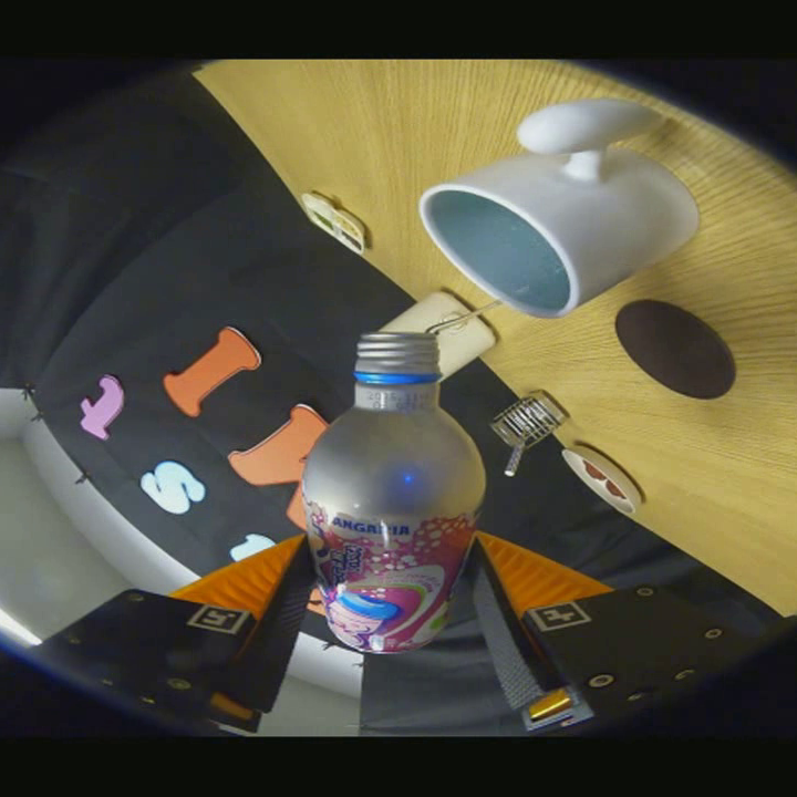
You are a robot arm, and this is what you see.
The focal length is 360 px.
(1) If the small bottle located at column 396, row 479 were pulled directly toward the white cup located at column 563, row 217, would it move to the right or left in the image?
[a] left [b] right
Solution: b
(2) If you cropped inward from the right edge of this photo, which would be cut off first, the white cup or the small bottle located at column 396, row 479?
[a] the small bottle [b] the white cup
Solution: b
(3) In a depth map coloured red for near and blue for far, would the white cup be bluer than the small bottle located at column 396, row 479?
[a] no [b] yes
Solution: a
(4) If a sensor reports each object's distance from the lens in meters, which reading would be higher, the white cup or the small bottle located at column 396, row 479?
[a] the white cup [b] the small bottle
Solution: b
